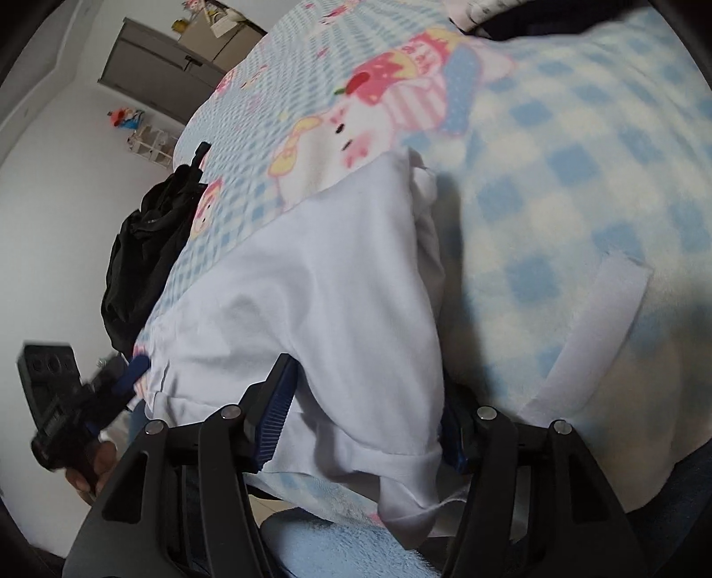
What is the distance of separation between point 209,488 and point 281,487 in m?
0.126

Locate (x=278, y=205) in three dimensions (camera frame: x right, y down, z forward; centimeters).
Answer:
(-5.8, -6.4, 19.7)

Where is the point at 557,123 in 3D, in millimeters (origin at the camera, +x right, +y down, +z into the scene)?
(69, -56, 60)

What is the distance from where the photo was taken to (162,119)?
1.938 metres

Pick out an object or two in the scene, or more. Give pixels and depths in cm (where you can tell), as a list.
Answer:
- black garment (141,249): 42.8 cm
- white garment (319,303): 10.4 cm
- white strip (591,333)

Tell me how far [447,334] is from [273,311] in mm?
79

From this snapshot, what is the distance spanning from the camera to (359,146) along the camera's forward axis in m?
0.156

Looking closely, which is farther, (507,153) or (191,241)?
(191,241)

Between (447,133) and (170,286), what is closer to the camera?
(447,133)

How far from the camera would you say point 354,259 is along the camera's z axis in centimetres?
9.8

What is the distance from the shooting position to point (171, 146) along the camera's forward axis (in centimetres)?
193.2

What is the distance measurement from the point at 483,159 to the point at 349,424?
106mm

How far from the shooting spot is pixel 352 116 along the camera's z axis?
0.600 feet

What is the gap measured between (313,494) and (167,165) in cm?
292.8

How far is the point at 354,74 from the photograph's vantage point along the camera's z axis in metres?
0.211

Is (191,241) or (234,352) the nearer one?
(234,352)

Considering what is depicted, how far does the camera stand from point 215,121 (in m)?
0.710

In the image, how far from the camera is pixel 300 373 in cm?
11.1
